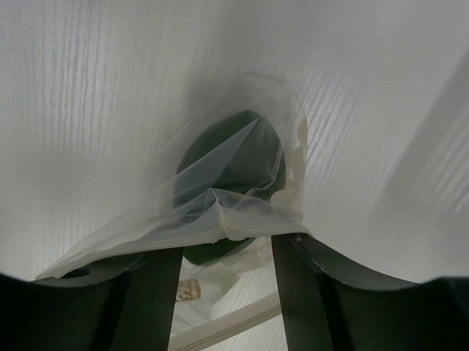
How close are the fingertips to the bag located at x=229, y=217, distance-wise? Answer in centimeters.
2.5 cm, roughly.

